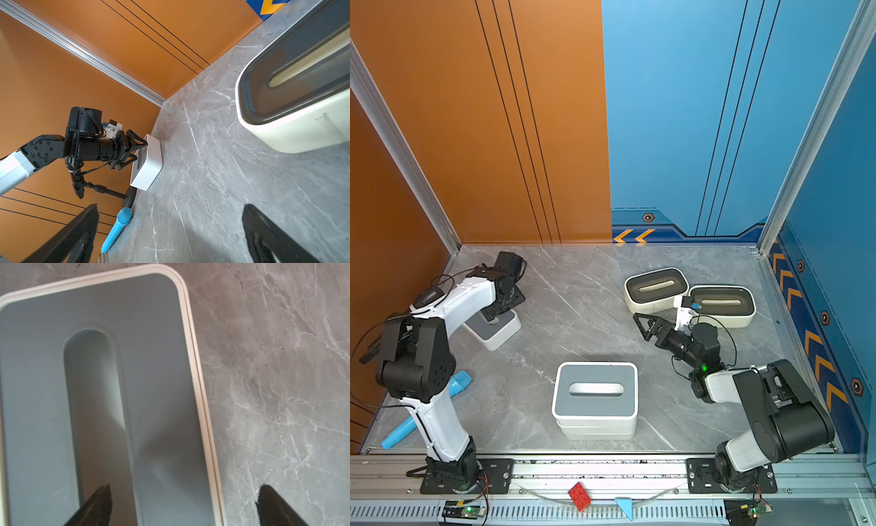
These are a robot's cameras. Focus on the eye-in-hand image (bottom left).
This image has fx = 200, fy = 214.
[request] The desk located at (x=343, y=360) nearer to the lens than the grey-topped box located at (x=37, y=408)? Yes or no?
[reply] no
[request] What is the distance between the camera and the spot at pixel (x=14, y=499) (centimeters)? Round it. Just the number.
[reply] 12
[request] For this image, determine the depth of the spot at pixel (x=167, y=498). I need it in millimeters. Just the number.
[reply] 112
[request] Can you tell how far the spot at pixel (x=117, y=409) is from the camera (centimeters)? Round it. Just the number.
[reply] 12
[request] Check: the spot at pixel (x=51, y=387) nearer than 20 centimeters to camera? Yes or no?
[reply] yes
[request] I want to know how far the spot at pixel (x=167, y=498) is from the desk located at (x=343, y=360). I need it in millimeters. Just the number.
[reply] 170
